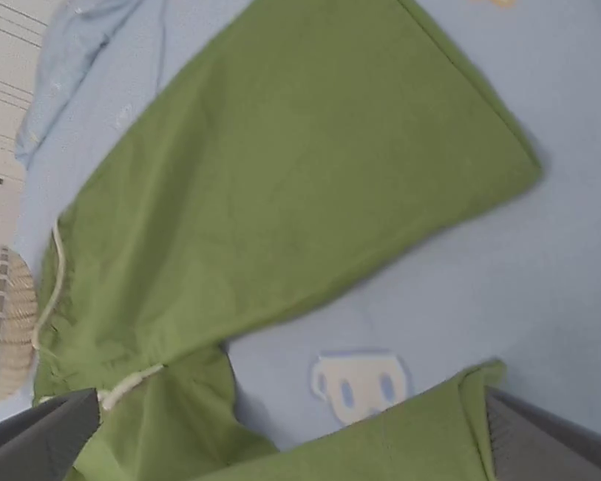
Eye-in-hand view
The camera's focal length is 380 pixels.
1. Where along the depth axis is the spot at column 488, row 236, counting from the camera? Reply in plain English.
The depth of the spot at column 488, row 236 is 138 millimetres.
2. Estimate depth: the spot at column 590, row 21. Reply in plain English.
As far as I can tell, the spot at column 590, row 21 is 114 millimetres from the camera.
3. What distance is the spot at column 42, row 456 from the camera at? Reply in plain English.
The range from the camera to the spot at column 42, row 456 is 63 millimetres.
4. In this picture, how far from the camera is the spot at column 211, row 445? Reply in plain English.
Seen from the camera, the spot at column 211, row 445 lies at a depth of 201 millimetres.
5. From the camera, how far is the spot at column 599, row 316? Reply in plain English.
The image puts the spot at column 599, row 316 at a depth of 105 millimetres.
